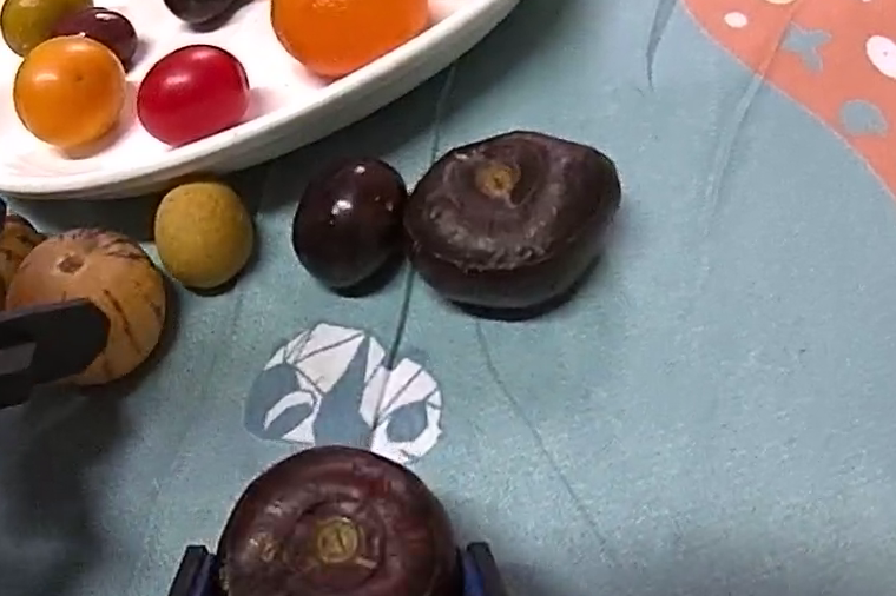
First claim: the dark purple fruit @ 341,577 is not nearer the camera than the speckled yellow fruit @ 204,226. Second claim: the speckled yellow fruit @ 204,226 is not nearer the camera than the dark purple fruit @ 341,577. Which is accurate, the first claim or the second claim?
[A] the second claim [B] the first claim
[A]
If the photo were flipped upside down, which of the speckled yellow fruit @ 204,226 or the red fruit @ 197,87 would end up nearer the top edge?
[A] the red fruit [B] the speckled yellow fruit
[B]
If a sideways scanning beam hits the dark purple fruit @ 341,577 after the speckled yellow fruit @ 204,226, is it travelling toward the right or left?
[A] right [B] left
[A]
Compared with panning right, does panning the camera left carry less or more chance of the speckled yellow fruit @ 204,226 blocking the middle of the view?
[A] more [B] less
[A]
Looking from the camera, where would a wedge on the dark purple fruit @ 341,577 stop it from drifting sideways into the red fruit @ 197,87, left or right?
[A] left [B] right
[A]
With view-space z negative in front of the camera, would the speckled yellow fruit @ 204,226 or the dark purple fruit @ 341,577 have a z of greater magnitude? Select the dark purple fruit @ 341,577 or the speckled yellow fruit @ 204,226.
[A] the speckled yellow fruit [B] the dark purple fruit
[A]
